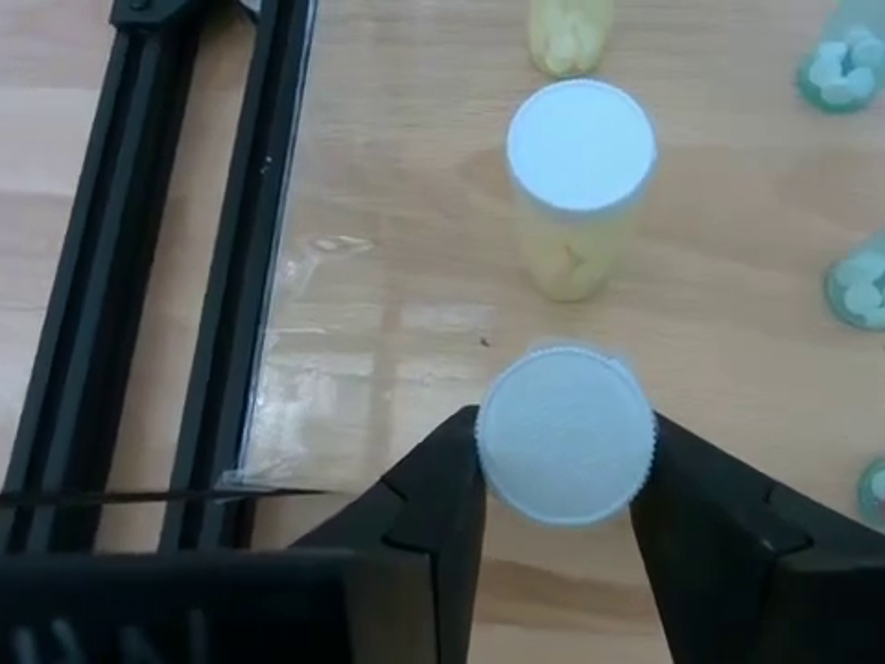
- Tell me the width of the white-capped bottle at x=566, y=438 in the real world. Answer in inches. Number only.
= 1.0
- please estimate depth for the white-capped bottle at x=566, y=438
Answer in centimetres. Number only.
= 8.9
